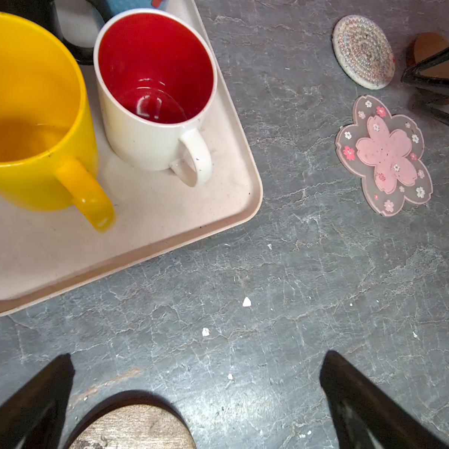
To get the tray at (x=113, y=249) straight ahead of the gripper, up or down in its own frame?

down

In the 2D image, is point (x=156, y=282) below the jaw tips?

no

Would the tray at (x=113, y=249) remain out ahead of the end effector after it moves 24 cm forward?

no

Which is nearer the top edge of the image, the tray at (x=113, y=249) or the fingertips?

the tray at (x=113, y=249)

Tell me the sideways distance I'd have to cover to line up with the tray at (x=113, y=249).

left 7.1 cm

